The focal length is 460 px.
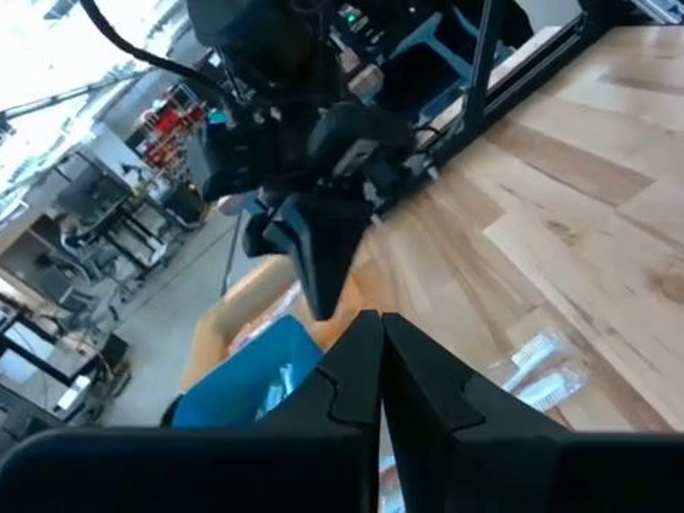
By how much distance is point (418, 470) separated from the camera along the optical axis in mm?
76

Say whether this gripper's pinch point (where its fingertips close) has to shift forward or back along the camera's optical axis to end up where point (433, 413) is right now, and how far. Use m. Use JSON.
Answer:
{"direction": "back", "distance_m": 0.043}

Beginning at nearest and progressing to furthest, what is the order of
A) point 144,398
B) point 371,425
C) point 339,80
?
1. point 371,425
2. point 339,80
3. point 144,398

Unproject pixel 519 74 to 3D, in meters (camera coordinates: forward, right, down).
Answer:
(0.684, 0.264, -0.270)

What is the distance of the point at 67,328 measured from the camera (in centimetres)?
478.2

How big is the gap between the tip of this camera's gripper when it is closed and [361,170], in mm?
198

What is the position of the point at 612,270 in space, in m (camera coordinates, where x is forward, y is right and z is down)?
(0.352, 0.207, 0.010)

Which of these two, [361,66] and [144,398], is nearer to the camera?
[361,66]

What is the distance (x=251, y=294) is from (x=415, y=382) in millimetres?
671

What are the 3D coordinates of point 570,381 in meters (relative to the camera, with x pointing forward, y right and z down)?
(0.310, 0.155, 0.085)

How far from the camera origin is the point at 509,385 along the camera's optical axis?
34.1 centimetres

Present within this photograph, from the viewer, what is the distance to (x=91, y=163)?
5087mm

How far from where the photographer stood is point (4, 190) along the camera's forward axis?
4.571 meters

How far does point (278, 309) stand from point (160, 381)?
9.974ft

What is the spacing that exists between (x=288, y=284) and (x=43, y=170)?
5072mm

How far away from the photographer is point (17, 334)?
409.6 centimetres

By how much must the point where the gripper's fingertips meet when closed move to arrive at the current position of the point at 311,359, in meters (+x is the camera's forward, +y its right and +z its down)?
(0.366, -0.042, 0.087)

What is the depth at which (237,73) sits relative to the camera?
0.978ft

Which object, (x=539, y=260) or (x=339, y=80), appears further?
(x=539, y=260)

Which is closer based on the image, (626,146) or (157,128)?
(626,146)

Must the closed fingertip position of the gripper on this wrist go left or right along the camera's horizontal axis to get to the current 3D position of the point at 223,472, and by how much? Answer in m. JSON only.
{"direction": "left", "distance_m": 0.019}

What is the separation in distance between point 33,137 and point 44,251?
3.850 ft

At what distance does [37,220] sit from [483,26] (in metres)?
5.397

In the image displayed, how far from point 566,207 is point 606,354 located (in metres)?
0.175

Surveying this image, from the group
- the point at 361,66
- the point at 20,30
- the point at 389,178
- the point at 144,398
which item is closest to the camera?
the point at 389,178

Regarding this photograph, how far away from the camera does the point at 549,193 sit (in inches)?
18.47

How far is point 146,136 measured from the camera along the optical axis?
5357 mm
